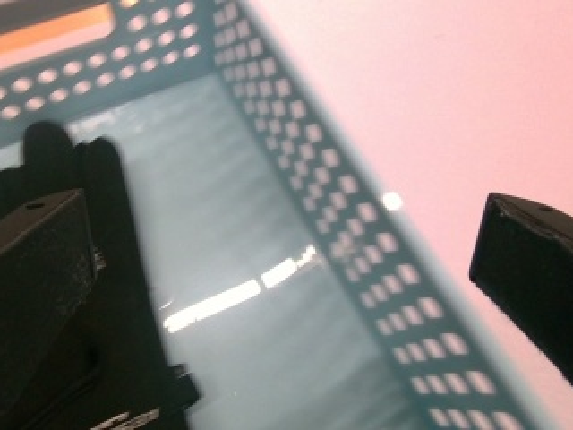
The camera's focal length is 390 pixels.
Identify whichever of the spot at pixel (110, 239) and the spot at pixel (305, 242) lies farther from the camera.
The spot at pixel (305, 242), it's more distant.
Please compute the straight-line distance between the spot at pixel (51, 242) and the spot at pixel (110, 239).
I'd say 13.1 cm.
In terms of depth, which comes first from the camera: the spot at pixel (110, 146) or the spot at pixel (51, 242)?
The spot at pixel (51, 242) is closer.
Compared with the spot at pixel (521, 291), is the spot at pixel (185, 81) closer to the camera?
no
